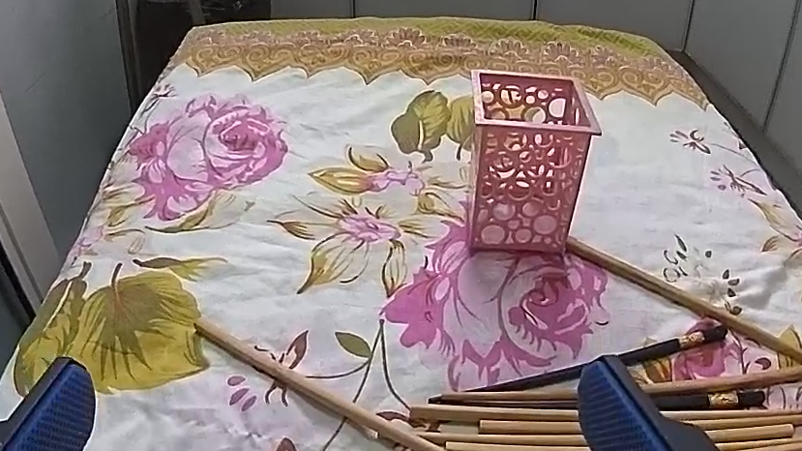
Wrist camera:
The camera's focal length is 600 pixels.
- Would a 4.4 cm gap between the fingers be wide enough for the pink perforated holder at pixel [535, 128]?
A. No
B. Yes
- A. No
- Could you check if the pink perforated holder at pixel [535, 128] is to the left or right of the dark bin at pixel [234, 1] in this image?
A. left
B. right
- B. right
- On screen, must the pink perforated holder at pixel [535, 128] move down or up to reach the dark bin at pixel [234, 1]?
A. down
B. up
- B. up
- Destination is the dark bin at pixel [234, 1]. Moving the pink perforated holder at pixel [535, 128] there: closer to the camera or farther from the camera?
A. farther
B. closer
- A. farther
